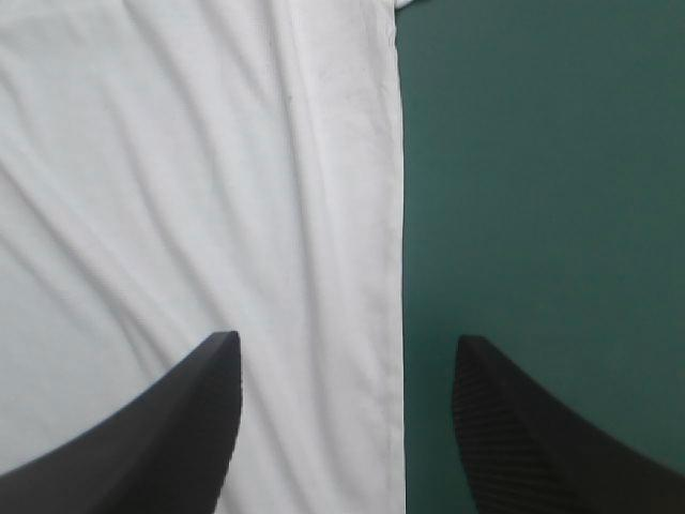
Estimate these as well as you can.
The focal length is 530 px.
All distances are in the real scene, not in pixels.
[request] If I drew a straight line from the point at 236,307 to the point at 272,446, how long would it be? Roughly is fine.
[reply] Around 9 centimetres.
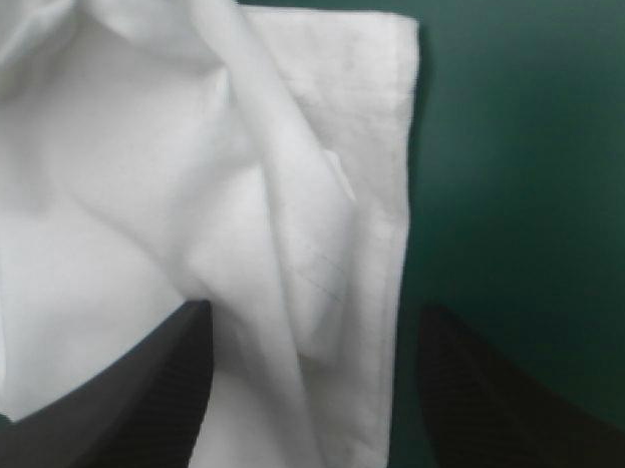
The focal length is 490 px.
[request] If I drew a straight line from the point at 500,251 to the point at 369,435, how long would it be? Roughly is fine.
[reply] Around 7 centimetres.
